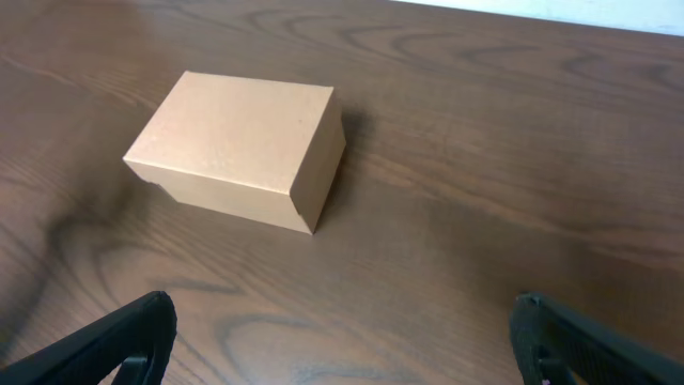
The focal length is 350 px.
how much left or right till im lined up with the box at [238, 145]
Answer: 100 mm to the left.
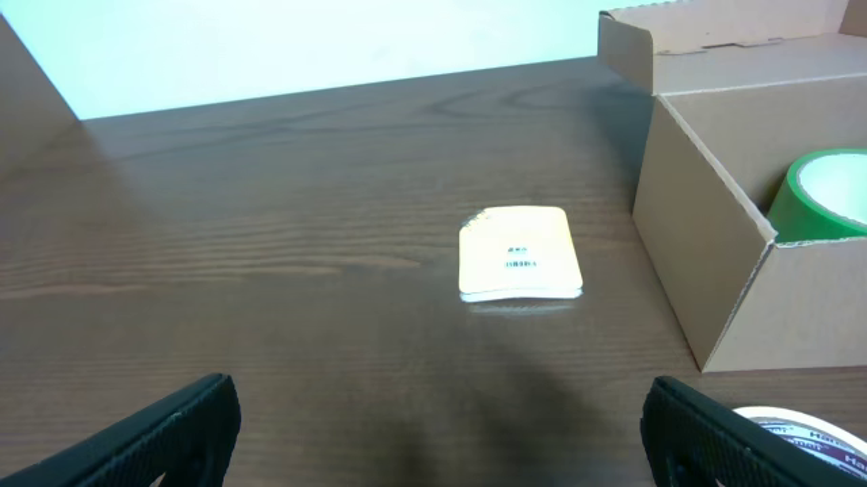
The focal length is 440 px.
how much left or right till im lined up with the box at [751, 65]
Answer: 221 mm to the right.
